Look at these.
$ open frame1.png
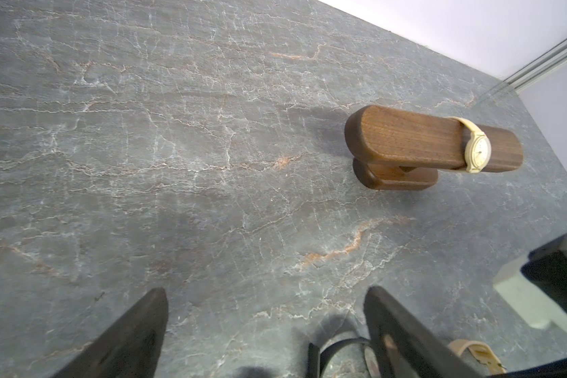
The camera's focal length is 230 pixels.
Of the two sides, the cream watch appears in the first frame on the right.
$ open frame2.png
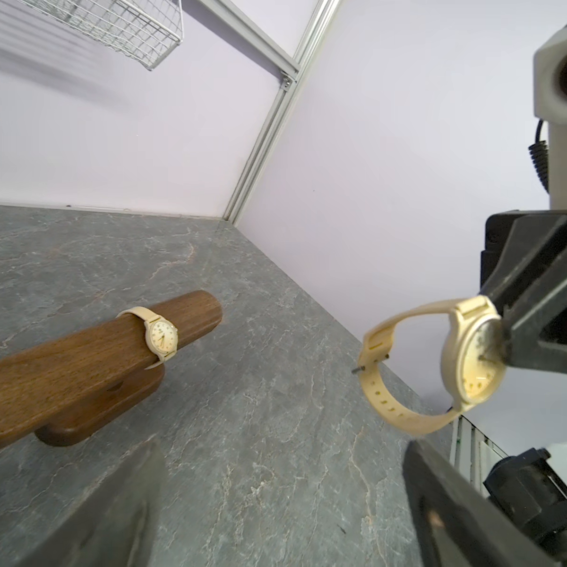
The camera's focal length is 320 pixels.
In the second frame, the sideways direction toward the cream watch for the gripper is left.
